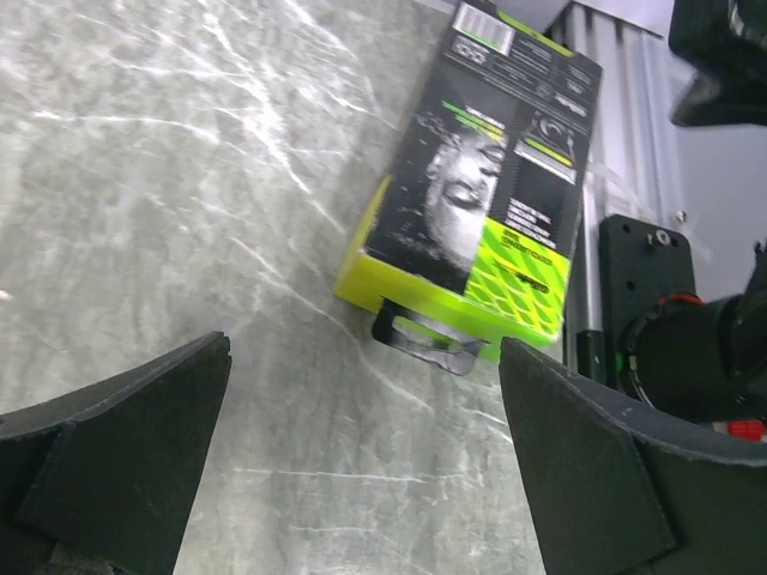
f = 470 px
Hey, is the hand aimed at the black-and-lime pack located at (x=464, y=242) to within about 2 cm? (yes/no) No.
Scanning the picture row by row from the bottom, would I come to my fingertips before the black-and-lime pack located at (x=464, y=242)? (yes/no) Yes.
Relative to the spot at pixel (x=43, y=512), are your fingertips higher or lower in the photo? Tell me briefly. The fingertips are higher in the photo.
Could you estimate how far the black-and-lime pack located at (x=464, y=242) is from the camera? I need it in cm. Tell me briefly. From the lens, the black-and-lime pack located at (x=464, y=242) is about 20.7 cm away.
